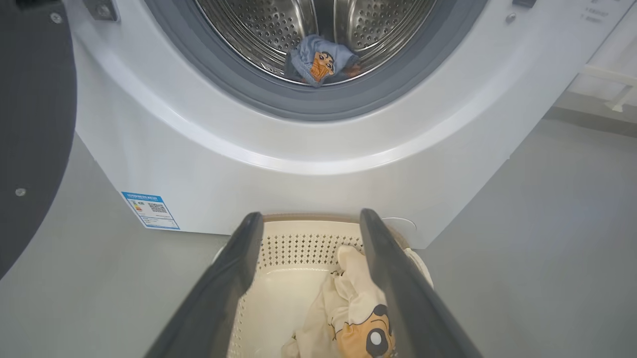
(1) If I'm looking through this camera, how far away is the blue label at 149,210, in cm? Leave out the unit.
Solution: 42.8
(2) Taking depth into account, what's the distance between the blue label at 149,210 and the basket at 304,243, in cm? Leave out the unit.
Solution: 28.2
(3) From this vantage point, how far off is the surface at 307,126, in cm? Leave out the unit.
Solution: 32.2
